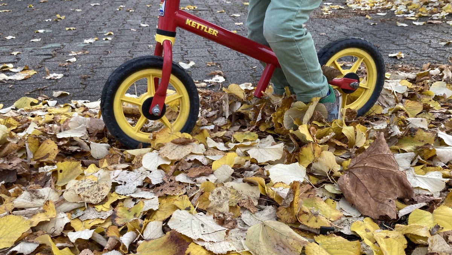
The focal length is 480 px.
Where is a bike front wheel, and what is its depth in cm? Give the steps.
Location: (139, 97)
Endpoints: (101, 108), (197, 94)
Span in pixels = sqrt((197 - 101)**2 + (108 - 94)**2) = 97 px
Real span ~ 30.1 cm
Depth = focal length * real span / span in pixels = 480 * 30.1 / 97 = 148.9 cm
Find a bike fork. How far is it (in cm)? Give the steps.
Location: (164, 78)
Endpoints: (156, 115), (167, 40)
Span in pixels = sqrt((167 - 156)**2 + (115 - 40)**2) = 76 px
Real span ~ 22.7 cm
Depth = focal length * real span / span in pixels = 480 * 22.7 / 76 = 143.4 cm
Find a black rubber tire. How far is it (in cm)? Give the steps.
Location: (131, 70)
Endpoints: (100, 105), (194, 84)
Span in pixels = sqrt((194 - 100)**2 + (105 - 84)**2) = 96 px
Real span ~ 28.6 cm
Depth = focal length * real span / span in pixels = 480 * 28.6 / 96 = 143.0 cm
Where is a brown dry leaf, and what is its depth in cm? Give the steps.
Location: (375, 182)
Endpoints: (371, 144), (380, 217)
Span in pixels = sqrt((380 - 371)**2 + (217 - 144)**2) = 74 px
Real span ~ 17.9 cm
Depth = focal length * real span / span in pixels = 480 * 17.9 / 74 = 116.1 cm
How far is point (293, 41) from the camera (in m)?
1.414
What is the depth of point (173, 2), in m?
1.443
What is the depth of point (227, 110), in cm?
166.6
